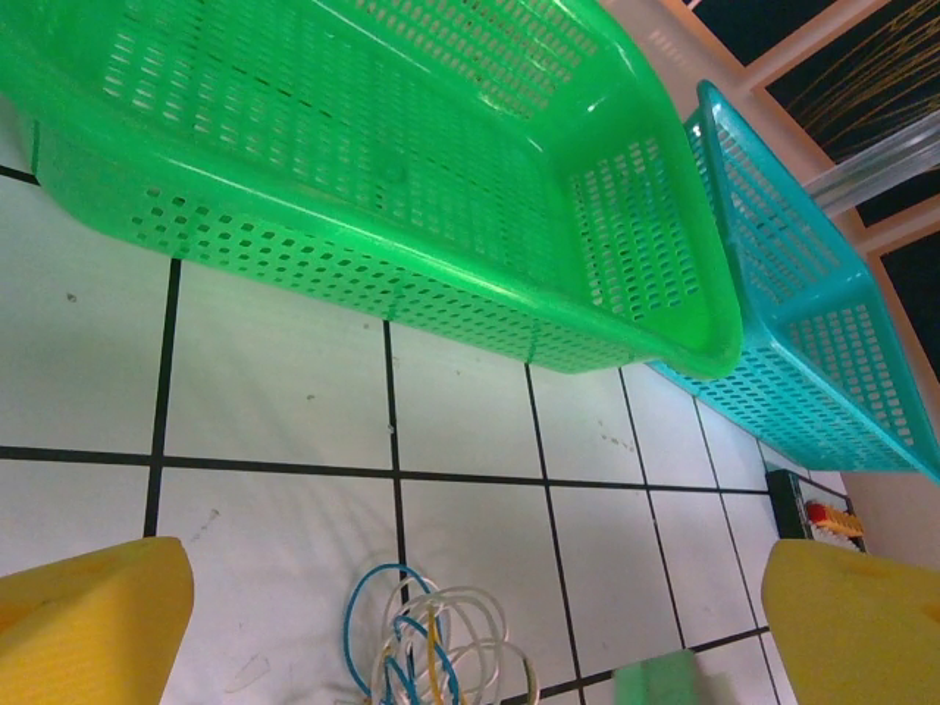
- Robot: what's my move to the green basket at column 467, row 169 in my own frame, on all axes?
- 0.3 centimetres left, 1.2 centimetres up and 32.6 centimetres forward, relative to the hand.
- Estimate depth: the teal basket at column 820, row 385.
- Depth: 37.8 centimetres.
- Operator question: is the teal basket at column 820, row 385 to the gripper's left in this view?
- no
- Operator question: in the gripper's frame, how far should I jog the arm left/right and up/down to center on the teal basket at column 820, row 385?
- The alignment correction needed for the teal basket at column 820, row 385 in gripper coordinates is 22.8 centimetres right and 11.3 centimetres down.
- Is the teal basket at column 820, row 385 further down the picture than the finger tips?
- No.
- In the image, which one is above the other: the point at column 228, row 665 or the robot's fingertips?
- In the image, the robot's fingertips are above the point at column 228, row 665.
